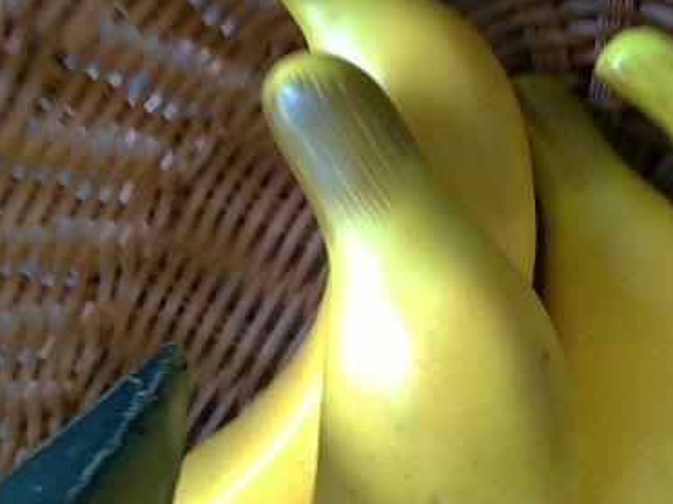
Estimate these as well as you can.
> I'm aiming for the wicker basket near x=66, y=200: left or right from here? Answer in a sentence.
Relative to the end effector, the wicker basket near x=66, y=200 falls on the left.
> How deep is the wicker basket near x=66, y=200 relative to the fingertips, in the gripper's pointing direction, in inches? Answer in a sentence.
Along the gripper's pointing direction, the wicker basket near x=66, y=200 lies ahead of the fingertips by 2.4 in.
